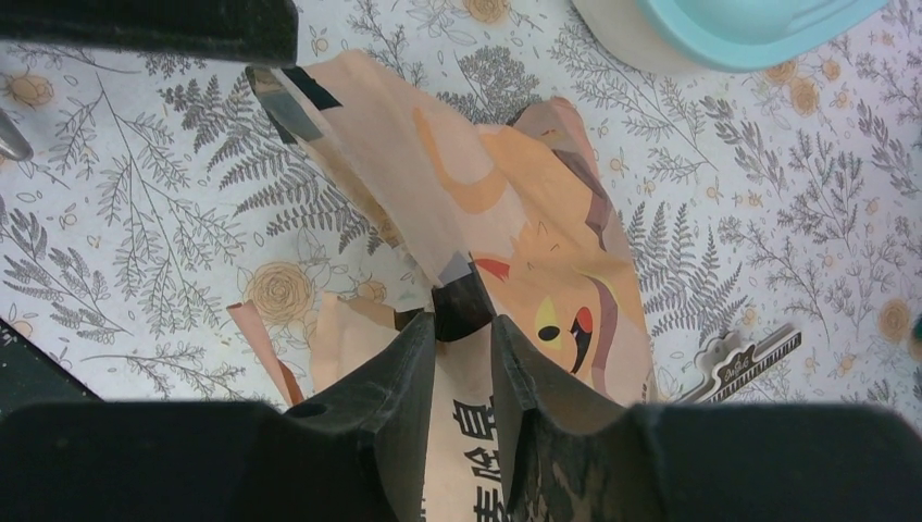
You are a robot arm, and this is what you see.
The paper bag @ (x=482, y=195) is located 9 centimeters from the end effector's fingertips.
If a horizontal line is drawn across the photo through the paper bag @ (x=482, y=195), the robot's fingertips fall below it.
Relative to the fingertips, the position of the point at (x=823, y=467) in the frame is lower.
